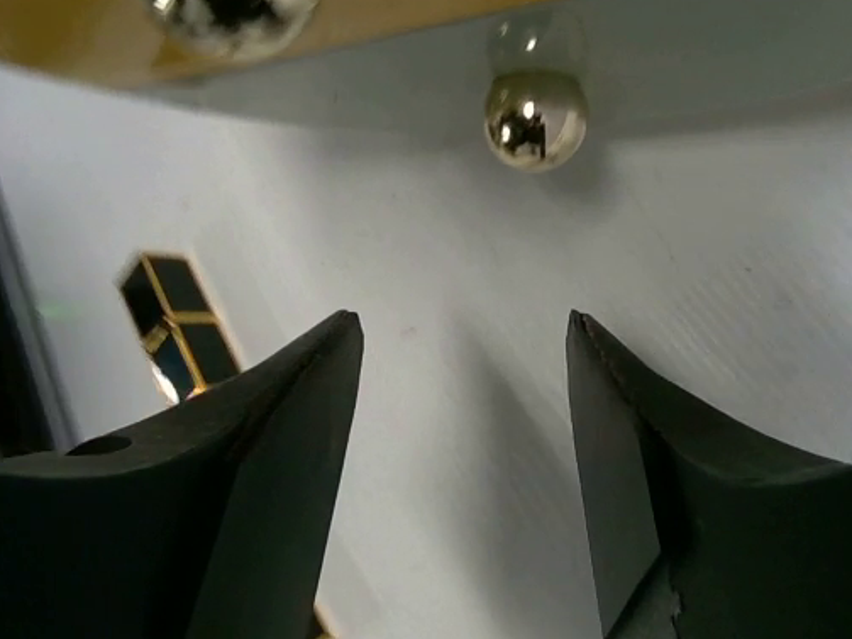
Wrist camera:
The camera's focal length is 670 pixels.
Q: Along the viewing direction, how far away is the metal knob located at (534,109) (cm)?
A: 13.4 centimeters
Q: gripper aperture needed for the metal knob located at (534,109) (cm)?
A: 2.1 centimeters
